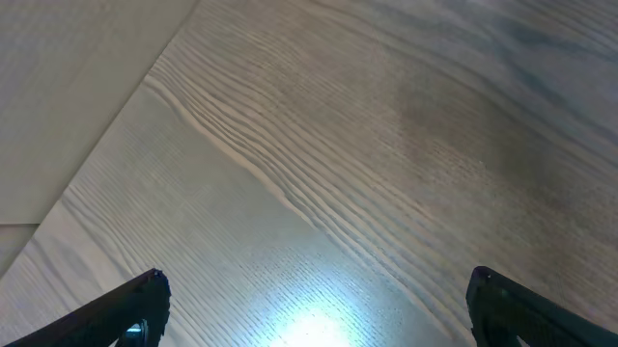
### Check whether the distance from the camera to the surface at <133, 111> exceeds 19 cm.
yes

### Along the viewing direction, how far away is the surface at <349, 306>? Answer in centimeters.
Estimated at 30.1 cm.

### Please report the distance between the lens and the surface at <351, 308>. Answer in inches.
The camera is 11.8 in from the surface at <351, 308>.

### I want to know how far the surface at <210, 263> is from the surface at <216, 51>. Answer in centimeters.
It comes to 25.6 cm.

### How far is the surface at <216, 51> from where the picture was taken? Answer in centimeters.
The camera is 38.9 cm from the surface at <216, 51>.

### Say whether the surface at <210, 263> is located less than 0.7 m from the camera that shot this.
yes

